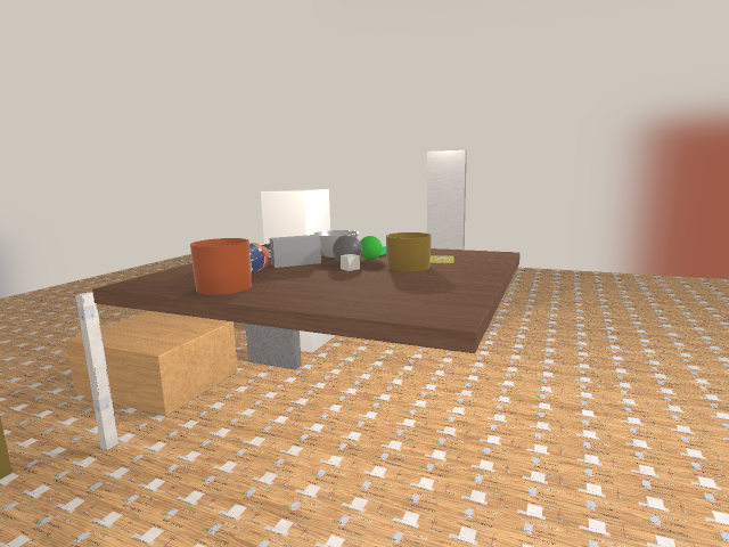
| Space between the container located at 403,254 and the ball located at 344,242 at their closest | 6.3 centimetres |
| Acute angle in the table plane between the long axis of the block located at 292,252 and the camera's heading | 69 deg |
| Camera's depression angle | 13 deg |
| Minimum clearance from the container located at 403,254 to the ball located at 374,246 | 5.1 centimetres |
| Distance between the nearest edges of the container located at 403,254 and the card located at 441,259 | 2.3 centimetres |
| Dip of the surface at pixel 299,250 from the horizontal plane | 90 deg |
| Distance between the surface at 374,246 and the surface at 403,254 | 12.9 centimetres |
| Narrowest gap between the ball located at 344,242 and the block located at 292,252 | 3.0 centimetres |
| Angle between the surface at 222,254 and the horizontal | 90 deg |
